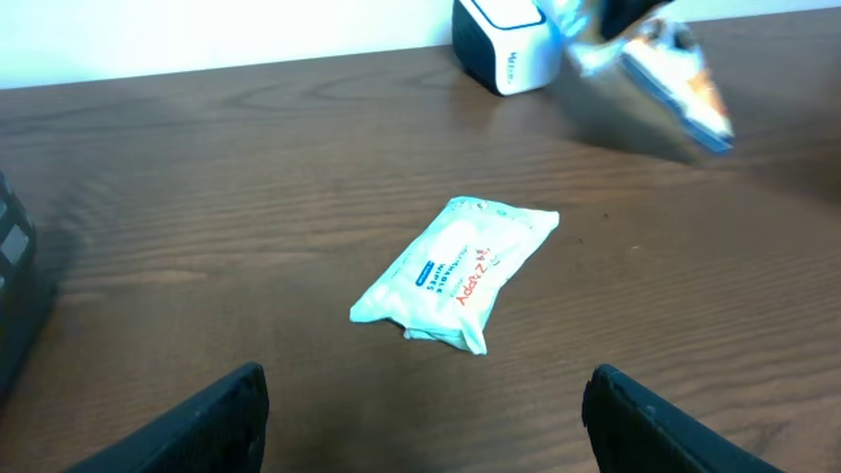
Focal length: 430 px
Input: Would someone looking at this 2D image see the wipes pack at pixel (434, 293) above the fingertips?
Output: yes
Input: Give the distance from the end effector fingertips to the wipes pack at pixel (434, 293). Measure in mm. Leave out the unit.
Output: 149
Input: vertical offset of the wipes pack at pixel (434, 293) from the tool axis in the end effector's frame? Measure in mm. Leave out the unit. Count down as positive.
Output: 64
